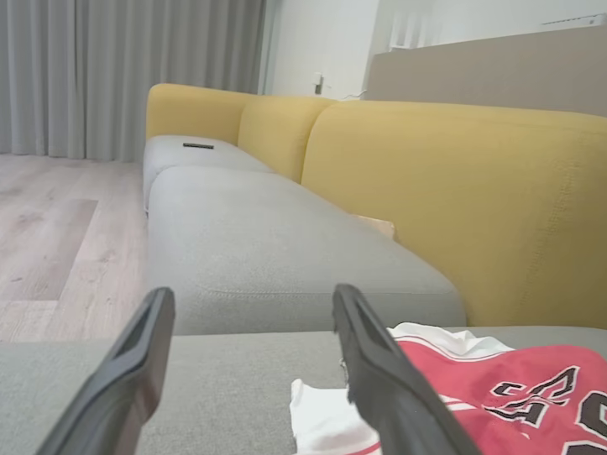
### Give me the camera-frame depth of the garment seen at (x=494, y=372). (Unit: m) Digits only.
0.38

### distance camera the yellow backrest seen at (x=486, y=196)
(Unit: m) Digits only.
0.86

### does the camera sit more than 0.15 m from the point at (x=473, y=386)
yes

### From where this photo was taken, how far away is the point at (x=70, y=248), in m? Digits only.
1.49

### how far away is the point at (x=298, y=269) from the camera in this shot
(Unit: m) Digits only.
0.72

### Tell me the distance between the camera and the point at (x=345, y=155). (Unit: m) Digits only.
1.43

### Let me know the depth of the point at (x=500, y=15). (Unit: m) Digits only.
1.65

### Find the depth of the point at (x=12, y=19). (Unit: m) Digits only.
2.91

